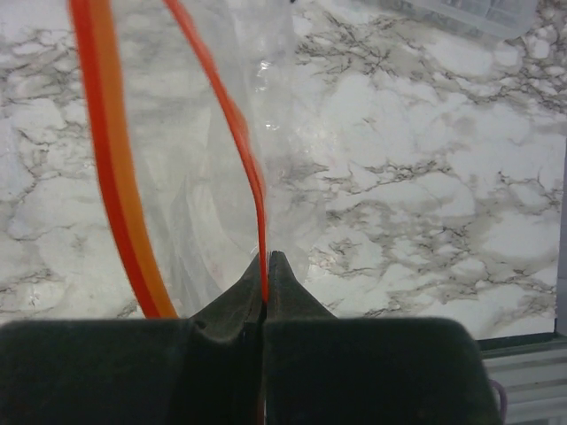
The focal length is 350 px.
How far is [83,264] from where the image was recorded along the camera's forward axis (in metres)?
0.330

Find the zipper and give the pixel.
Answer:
(252,177)

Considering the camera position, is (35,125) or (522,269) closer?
(35,125)

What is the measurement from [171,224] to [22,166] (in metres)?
0.140

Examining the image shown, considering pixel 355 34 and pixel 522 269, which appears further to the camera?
pixel 522 269

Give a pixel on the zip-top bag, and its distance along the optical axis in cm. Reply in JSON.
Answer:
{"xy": [204, 177], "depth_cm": 34.1}

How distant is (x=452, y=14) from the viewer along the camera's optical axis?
0.335m

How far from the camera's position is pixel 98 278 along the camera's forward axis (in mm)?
333

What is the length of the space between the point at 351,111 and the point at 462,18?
0.138 metres

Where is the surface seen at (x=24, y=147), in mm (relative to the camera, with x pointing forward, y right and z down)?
(310, -236, -60)

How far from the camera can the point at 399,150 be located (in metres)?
0.372

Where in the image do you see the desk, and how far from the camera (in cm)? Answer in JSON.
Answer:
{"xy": [425, 177], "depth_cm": 38.1}

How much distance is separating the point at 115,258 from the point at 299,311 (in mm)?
300

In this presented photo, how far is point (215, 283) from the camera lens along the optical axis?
35.3cm

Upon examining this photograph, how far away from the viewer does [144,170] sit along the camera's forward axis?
0.330m

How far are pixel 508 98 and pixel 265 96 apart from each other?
27.5 centimetres

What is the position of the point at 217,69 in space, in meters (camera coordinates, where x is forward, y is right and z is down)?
(0.332, -0.066, -0.139)

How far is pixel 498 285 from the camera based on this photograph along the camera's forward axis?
412 millimetres

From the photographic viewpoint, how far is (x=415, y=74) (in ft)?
1.203
